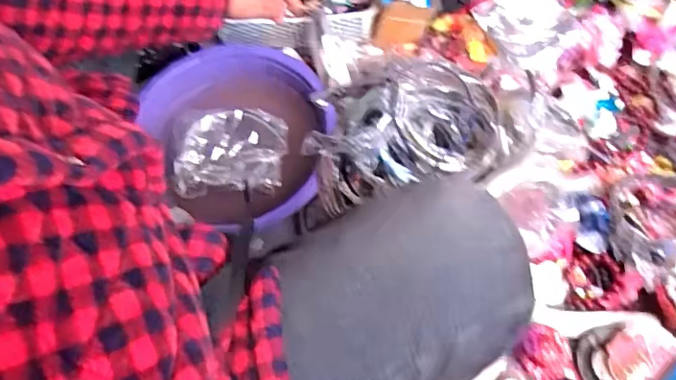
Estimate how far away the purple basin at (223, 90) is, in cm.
81.3
